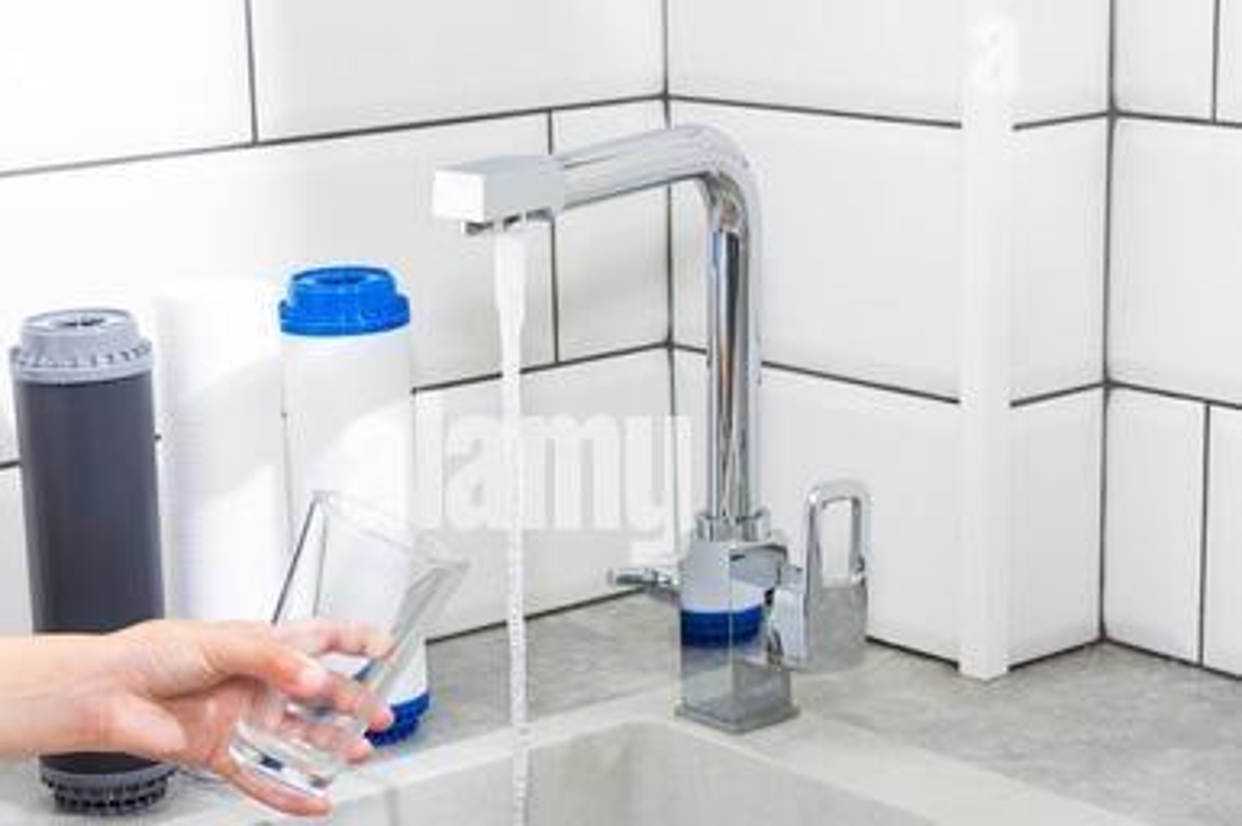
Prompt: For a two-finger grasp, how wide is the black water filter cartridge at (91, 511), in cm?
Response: 6.5 centimeters

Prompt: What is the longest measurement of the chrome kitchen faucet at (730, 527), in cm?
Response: 31.4 centimeters

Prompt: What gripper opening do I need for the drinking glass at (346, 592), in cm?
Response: 6.9 centimeters

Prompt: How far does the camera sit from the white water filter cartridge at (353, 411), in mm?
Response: 2080 millimeters

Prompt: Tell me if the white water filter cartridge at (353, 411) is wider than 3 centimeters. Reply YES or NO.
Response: YES

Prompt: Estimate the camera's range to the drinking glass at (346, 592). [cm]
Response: 195.1 centimeters

